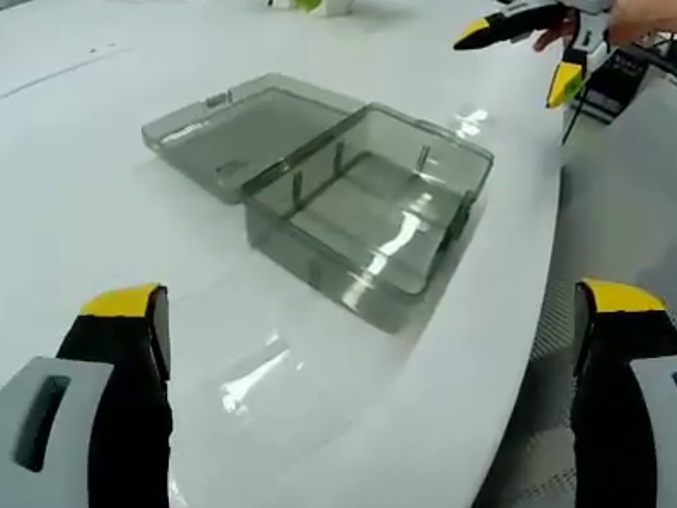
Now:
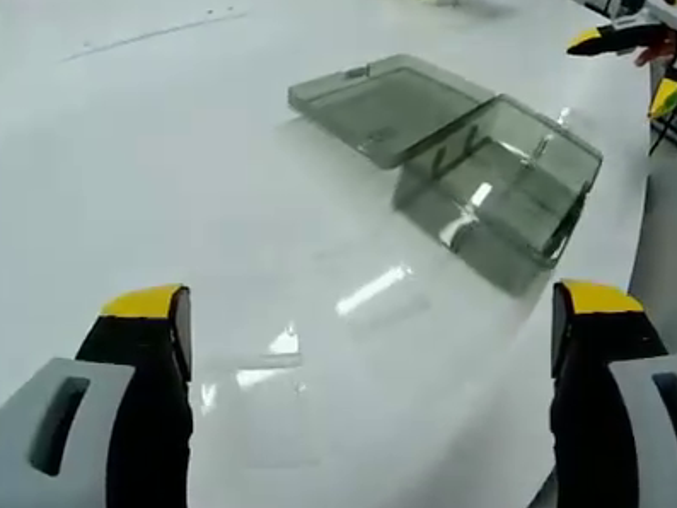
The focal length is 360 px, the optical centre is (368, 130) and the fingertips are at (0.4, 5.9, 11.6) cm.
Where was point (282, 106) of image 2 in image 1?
[141, 146]
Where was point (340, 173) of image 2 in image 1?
[195, 213]
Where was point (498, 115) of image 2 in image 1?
[371, 126]
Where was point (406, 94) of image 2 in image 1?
[274, 117]
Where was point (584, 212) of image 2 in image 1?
[481, 220]
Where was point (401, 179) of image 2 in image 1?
[249, 215]
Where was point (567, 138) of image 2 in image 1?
[451, 142]
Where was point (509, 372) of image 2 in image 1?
[389, 414]
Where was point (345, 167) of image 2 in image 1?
[200, 207]
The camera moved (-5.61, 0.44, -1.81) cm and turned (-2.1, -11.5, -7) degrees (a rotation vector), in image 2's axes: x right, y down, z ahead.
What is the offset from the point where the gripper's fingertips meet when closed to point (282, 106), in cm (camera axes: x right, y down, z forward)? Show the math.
Match in image 1: (141, 146)
Lens distortion: too large to triangulate
Depth by eye ≈ 32.1 cm
Right of the camera = (x - centre x) * depth / focal length = (282 - 368) * 32.1 / 360 = -7.7 cm
Down from the camera = (y - centre y) * depth / focal length = (106 - 130) * 32.1 / 360 = -2.1 cm
Offset = (right, down, depth) - fingertips = (-7.7, -2.1, 32.1) - (0.4, 5.9, 11.6) = (-8.1, -8.0, 20.5) cm
Between the fingers? no
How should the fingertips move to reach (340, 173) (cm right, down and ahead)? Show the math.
Match in image 1: (195, 213)
Lens distortion: too large to triangulate
Depth by eye ≈ 26.6 cm
Right of the camera = (x - centre x) * depth / focal length = (340 - 368) * 26.6 / 360 = -2.1 cm
Down from the camera = (y - centre y) * depth / focal length = (173 - 130) * 26.6 / 360 = 3.2 cm
Offset = (right, down, depth) - fingertips = (-2.1, 3.2, 26.6) - (0.4, 5.9, 11.6) = (-2.5, -2.7, 15.0) cm
Between the fingers? no
